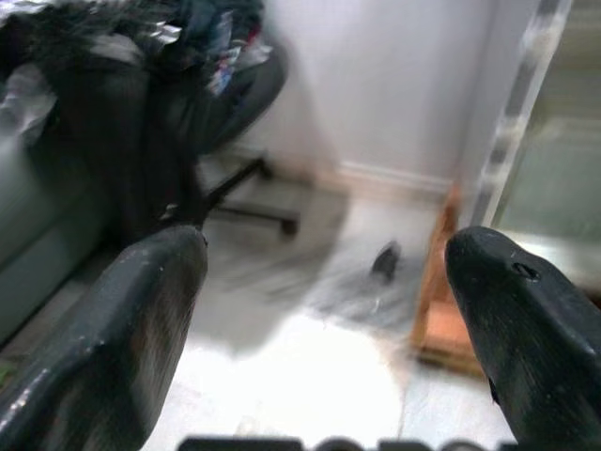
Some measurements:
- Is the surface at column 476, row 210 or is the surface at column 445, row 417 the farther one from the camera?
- The surface at column 445, row 417 is deeper.
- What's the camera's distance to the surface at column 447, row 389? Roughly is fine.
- Its depth is about 780 mm.
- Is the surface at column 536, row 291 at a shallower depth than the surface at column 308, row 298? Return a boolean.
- true
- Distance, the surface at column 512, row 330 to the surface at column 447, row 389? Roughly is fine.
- They're about 816 mm apart.
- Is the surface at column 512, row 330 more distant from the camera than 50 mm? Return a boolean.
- true
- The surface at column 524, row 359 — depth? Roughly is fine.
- Maybe 69 mm.
